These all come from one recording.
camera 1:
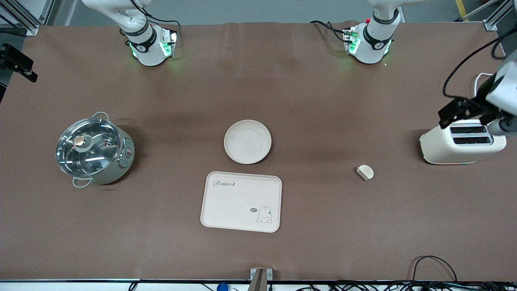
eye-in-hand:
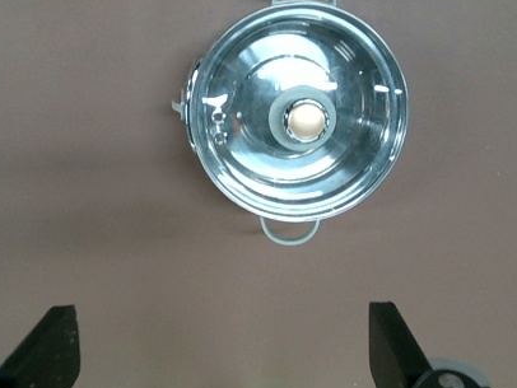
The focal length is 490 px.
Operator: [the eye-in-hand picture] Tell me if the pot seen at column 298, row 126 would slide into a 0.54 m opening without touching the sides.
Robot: Yes.
